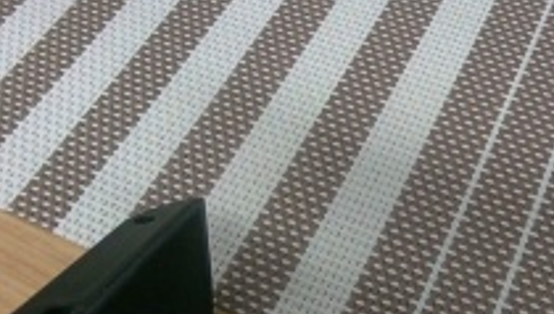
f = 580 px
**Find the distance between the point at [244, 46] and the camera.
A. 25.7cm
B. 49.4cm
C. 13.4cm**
C

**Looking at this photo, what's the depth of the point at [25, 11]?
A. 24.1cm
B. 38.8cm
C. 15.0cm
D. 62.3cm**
C

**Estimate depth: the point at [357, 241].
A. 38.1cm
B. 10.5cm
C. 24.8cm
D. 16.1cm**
B

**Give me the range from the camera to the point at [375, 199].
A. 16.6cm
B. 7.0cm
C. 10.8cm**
C

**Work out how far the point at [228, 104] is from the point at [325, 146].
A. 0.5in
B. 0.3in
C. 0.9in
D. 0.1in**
C

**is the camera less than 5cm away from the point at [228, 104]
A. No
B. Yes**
A

